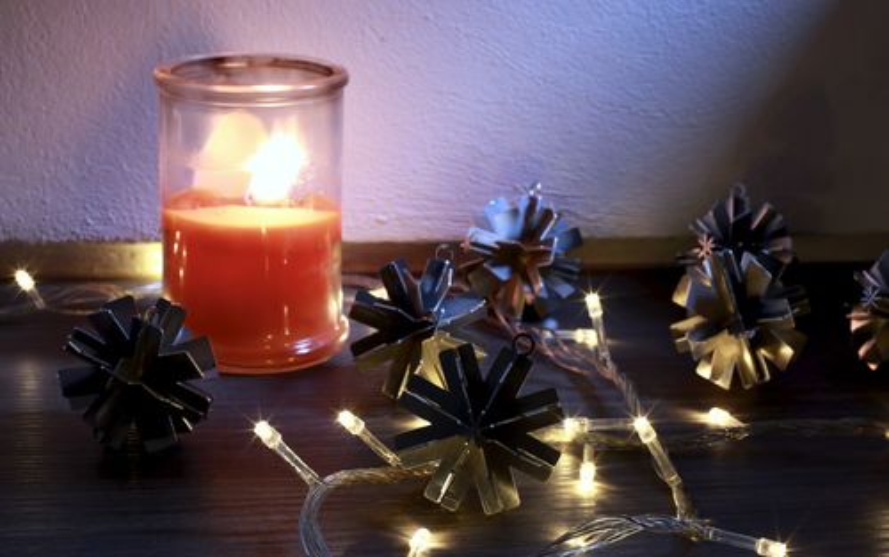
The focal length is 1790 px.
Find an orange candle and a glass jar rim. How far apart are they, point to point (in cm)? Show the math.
Orange candle: at (255, 205), depth ≈ 65.8 cm
Glass jar rim: at (258, 91), depth ≈ 63.8 cm
Difference across the image ≈ 4.0 cm
Depth difference = 65.8 − 63.8 = 2.0 cm
Total distance = √(difference across the image² + depth difference²) = √(4.0² + 2.0²) = 4.5 cm
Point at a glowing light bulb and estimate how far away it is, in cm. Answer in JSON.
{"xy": [367, 436], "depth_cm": 60.2}
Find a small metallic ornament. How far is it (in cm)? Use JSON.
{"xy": [479, 427], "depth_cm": 57.4}
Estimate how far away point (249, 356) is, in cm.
65.8
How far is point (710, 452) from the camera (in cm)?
61.3
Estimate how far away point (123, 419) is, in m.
0.59
